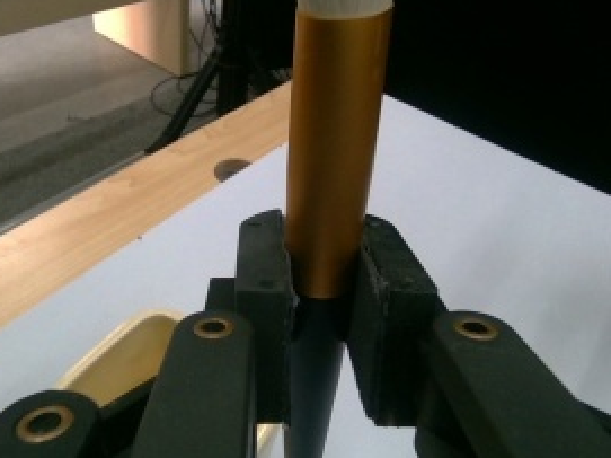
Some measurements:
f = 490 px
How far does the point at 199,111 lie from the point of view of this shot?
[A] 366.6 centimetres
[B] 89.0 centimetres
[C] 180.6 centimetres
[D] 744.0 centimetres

[C] 180.6 centimetres

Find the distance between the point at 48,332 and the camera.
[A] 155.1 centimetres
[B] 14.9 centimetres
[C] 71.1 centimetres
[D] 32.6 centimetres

[D] 32.6 centimetres

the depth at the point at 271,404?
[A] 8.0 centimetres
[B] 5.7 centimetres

[A] 8.0 centimetres

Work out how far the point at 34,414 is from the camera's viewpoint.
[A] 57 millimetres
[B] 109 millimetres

[A] 57 millimetres

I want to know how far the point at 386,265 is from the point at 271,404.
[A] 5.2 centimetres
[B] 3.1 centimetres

[B] 3.1 centimetres

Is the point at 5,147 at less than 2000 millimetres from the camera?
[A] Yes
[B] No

[A] Yes

